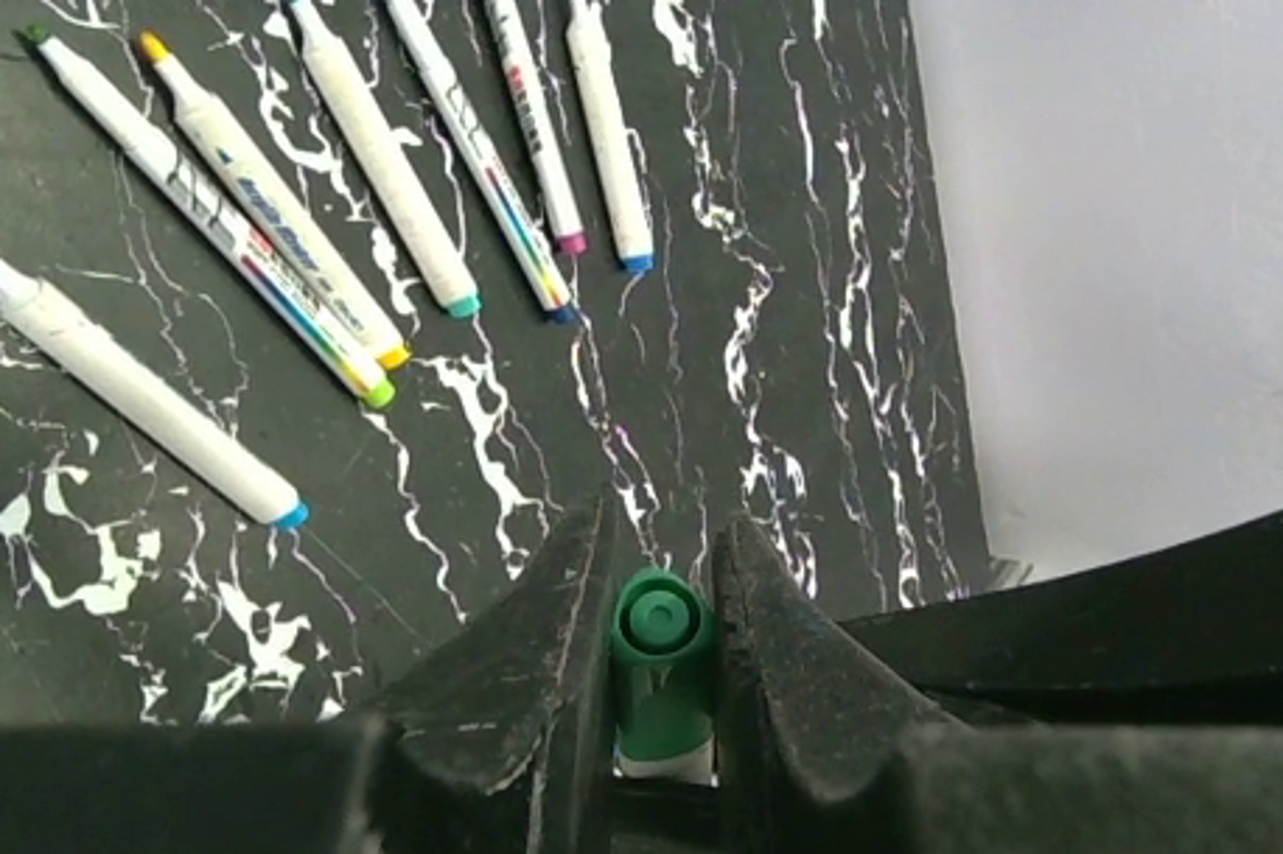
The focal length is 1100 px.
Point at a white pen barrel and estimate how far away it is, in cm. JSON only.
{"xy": [49, 320], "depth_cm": 25.0}
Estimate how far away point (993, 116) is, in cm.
67.1
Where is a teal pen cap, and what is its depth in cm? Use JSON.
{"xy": [665, 639], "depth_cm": 12.4}
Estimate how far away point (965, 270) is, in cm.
70.4
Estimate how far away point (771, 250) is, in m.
0.519
